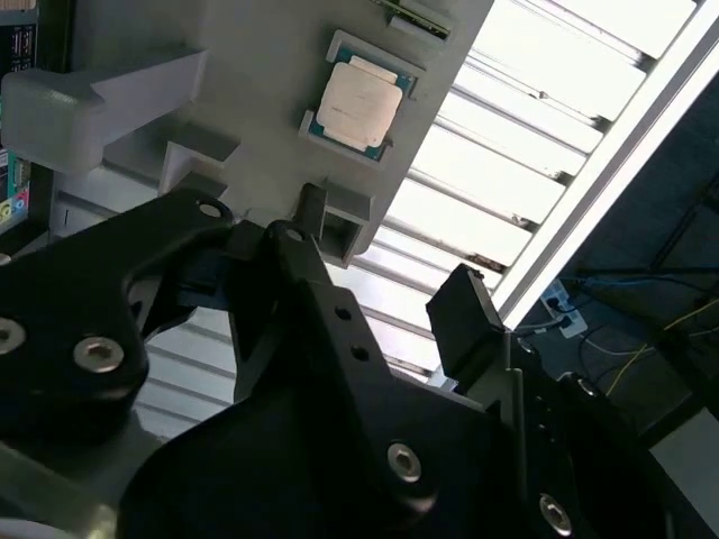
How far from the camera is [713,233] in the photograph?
1180 millimetres

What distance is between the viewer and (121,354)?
0.063m

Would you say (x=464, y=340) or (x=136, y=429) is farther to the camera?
(x=464, y=340)

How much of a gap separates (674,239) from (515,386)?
137.9cm

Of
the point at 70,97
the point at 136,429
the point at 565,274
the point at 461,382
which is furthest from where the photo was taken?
the point at 565,274

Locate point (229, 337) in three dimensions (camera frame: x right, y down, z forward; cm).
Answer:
(-11.1, 6.1, 38.5)

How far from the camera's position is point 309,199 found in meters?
0.142

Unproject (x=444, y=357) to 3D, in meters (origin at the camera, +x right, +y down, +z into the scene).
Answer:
(0.026, 0.027, 0.134)

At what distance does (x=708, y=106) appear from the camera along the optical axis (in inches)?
41.12

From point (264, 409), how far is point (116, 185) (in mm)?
300

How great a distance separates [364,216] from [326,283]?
0.605 feet

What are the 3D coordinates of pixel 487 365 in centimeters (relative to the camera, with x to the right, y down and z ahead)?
(3.5, 2.7, 12.0)

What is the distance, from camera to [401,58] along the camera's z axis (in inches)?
9.90

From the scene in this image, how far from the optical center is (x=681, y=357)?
130.7 cm

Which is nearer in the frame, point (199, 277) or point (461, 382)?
point (199, 277)

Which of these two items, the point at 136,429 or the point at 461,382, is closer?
the point at 136,429

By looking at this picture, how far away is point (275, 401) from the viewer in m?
0.073

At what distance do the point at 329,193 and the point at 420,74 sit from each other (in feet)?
0.293

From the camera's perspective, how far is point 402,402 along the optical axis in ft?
0.238

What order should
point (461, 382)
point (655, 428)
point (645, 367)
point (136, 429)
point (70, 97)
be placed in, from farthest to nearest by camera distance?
point (655, 428) > point (645, 367) > point (70, 97) > point (461, 382) > point (136, 429)

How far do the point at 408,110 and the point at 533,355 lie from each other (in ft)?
0.656

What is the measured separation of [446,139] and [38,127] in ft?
0.726

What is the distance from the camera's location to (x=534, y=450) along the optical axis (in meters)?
0.077
